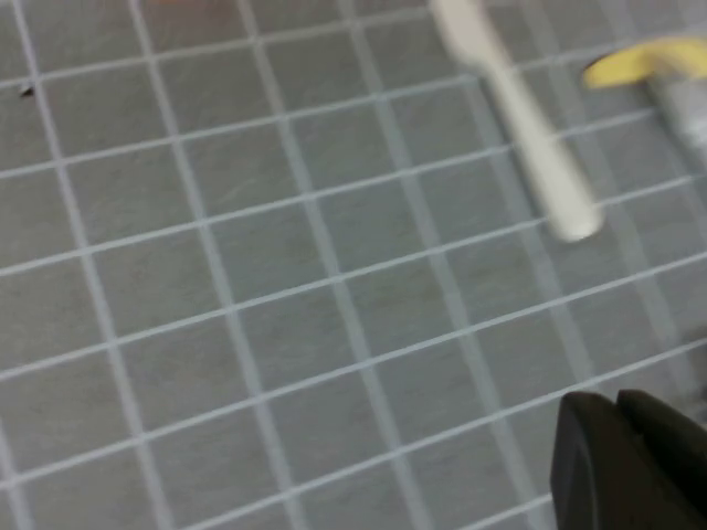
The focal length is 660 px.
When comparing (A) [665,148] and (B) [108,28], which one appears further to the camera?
(A) [665,148]

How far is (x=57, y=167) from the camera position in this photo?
0.292 metres

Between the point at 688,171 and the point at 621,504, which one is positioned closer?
the point at 621,504

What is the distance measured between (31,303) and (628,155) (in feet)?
0.962

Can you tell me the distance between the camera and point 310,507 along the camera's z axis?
278 mm

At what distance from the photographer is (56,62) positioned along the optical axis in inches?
11.96

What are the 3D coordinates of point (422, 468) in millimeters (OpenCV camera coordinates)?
(32, 85, 290)

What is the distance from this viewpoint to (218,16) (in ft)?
1.066

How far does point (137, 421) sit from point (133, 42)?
6.82 inches

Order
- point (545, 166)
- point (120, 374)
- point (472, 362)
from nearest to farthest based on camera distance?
point (120, 374)
point (472, 362)
point (545, 166)

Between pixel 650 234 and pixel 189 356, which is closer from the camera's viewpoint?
pixel 189 356

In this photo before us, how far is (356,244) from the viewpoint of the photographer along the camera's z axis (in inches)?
12.15

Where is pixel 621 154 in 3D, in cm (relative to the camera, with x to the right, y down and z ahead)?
(14.0, -6.2, 34.7)

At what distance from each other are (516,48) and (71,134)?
225 mm

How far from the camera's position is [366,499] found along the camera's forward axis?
0.283 m

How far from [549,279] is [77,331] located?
214 millimetres

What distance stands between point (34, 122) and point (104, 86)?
34mm

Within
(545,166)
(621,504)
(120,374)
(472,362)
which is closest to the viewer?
(621,504)

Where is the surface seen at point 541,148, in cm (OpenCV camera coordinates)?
(9.7, -6.4, 33.9)

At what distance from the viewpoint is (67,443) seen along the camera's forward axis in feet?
0.877

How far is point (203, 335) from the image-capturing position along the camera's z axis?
286mm

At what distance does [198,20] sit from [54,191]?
107mm

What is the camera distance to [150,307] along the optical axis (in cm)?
28.5
